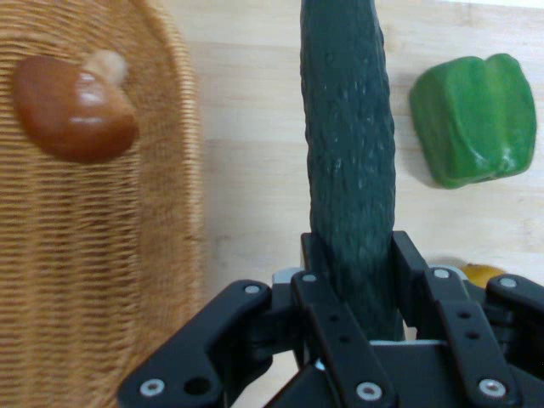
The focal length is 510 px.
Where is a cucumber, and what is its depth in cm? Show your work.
Location: (350, 127)
Edges: (308, 172), (394, 167)
Apparent span = √((394 − 308)² + (172 − 167)²) = 86 px
Actual span ≈ 3.0 cm
Distance = focal length × actual span / apparent span = 510 × 3.0 / 86 = 17.8 cm
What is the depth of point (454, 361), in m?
0.10
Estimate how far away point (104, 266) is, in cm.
33.5
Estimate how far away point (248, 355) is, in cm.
14.2
